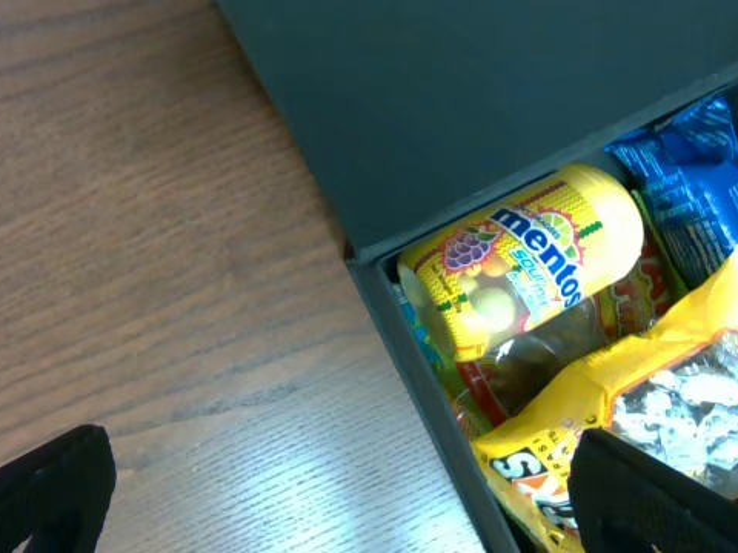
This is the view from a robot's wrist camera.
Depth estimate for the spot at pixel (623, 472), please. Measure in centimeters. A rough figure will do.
Roughly 8 cm from the viewpoint.
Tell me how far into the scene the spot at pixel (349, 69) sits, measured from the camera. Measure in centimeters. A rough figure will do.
About 21 cm.
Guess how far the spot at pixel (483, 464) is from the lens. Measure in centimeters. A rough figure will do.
Somewhere near 22 cm.
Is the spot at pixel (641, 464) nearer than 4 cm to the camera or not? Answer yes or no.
no
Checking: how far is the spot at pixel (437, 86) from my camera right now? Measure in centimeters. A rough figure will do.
Looks like 20 cm.
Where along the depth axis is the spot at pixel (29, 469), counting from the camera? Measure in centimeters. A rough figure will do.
Looks like 7 cm.
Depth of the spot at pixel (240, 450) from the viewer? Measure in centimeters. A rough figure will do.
Somewhere near 26 cm.
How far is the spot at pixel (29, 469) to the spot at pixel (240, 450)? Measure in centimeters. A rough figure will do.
Approximately 20 cm.
